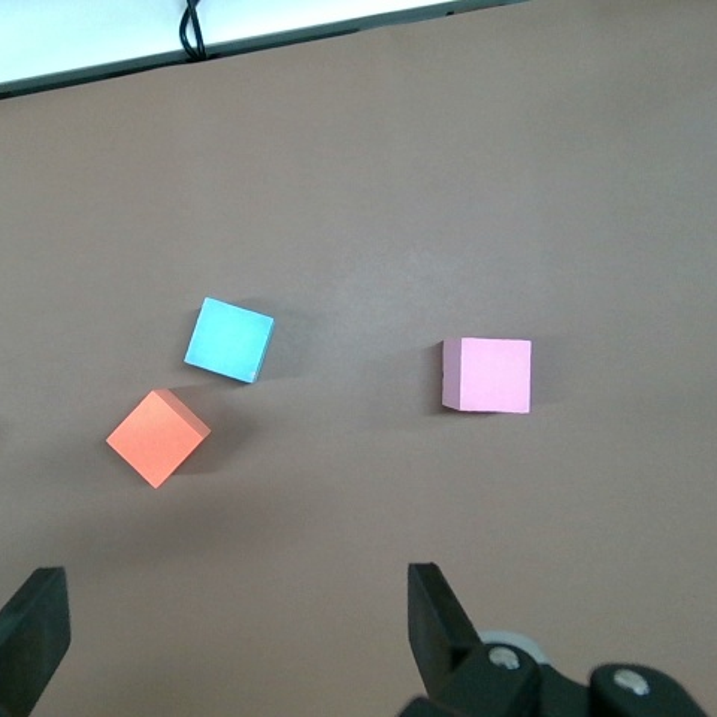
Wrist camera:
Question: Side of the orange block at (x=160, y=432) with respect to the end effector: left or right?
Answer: Left

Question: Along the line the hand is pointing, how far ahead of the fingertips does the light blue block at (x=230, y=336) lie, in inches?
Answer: Roughly 13.1in

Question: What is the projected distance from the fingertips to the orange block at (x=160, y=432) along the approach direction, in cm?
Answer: Roughly 32.2cm

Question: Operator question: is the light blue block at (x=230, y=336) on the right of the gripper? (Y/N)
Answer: N

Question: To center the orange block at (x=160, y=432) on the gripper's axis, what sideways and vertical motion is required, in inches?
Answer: Left by 3.3in; down by 1.5in

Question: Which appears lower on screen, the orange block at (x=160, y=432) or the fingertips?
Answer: The fingertips

